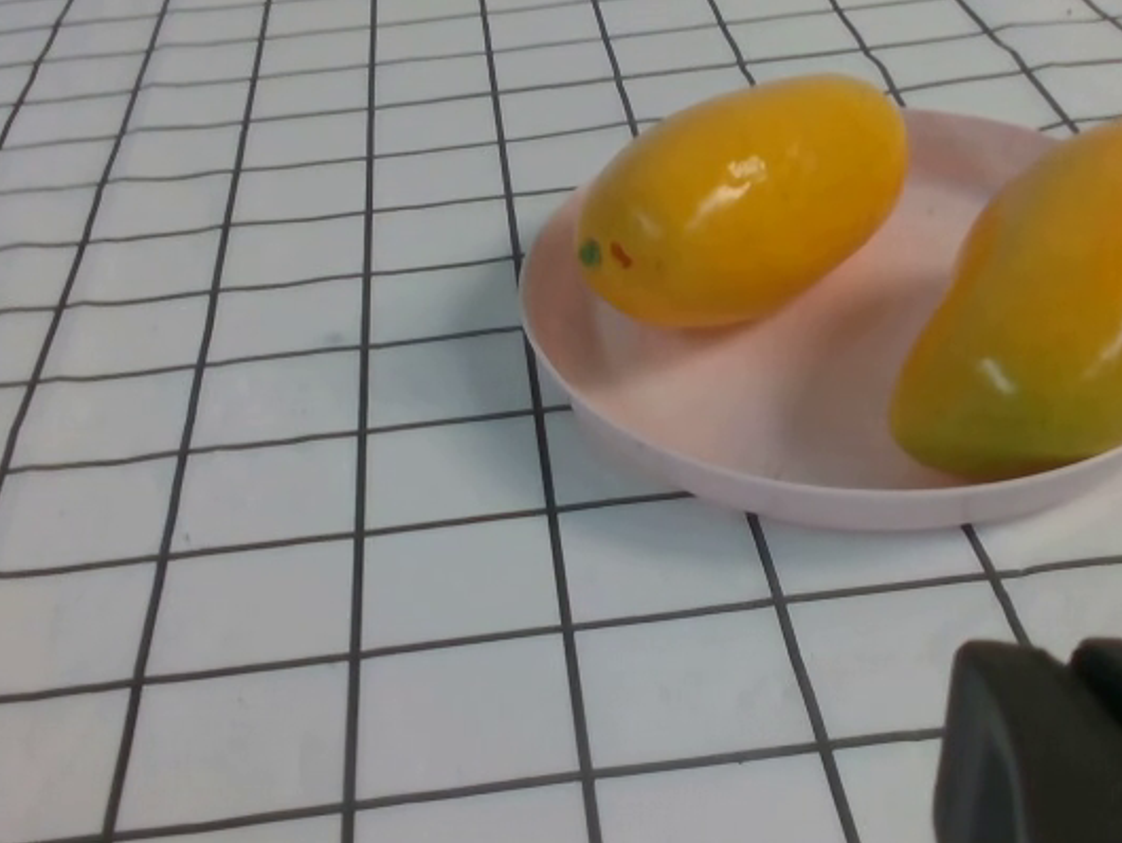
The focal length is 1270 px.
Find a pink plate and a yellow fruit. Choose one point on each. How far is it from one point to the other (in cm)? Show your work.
Pink plate: at (761, 418), depth ≈ 33.5 cm
Yellow fruit: at (761, 185), depth ≈ 32.1 cm
Difference across the image ≈ 5.8 cm
Depth difference = 33.5 − 32.1 = 1.4 cm
Total distance = √(difference across the image² + depth difference²) = √(5.8² + 1.4²) = 6.0 cm
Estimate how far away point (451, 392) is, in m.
0.36
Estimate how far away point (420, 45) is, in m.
0.54
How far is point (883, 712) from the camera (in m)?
0.26
